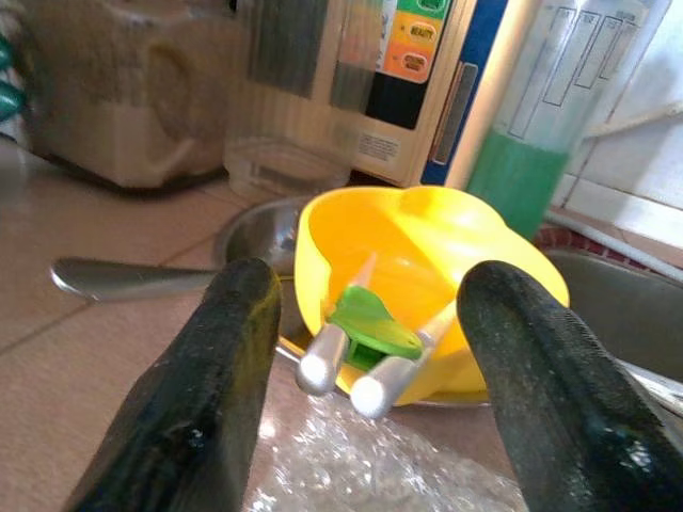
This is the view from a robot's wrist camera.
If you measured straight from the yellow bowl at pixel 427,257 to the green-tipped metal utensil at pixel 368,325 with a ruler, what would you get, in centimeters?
Roughly 12.7 cm in a straight line.
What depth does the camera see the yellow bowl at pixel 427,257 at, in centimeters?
22.3 cm from the camera.
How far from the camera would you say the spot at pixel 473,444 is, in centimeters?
I'd say 15.9 cm.
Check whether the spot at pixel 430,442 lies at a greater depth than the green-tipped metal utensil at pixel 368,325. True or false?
True.
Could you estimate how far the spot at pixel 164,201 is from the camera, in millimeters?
Close to 273 mm.
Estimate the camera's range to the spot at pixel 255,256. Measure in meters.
That's 0.215 m.
